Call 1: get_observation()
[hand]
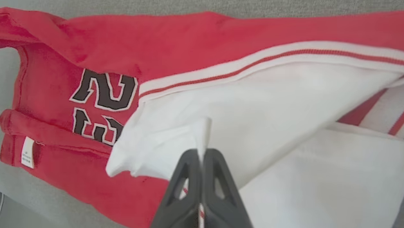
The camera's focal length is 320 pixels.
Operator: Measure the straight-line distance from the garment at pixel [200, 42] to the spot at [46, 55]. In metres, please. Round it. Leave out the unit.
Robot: 0.22
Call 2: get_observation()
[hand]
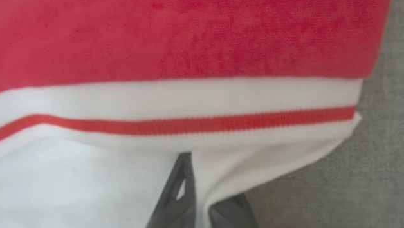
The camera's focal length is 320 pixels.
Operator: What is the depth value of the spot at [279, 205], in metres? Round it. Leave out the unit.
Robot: 0.10
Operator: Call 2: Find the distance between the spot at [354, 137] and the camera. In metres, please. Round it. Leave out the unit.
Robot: 0.09
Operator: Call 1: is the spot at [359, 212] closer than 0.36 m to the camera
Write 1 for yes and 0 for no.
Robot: 1
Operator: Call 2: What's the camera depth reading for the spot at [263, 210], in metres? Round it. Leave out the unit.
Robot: 0.10
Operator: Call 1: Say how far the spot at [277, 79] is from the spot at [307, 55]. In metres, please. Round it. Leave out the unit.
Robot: 0.02
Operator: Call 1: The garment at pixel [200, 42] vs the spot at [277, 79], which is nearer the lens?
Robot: spot at [277, 79]
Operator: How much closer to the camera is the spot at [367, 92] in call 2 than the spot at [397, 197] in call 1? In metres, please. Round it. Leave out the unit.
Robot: 0.07
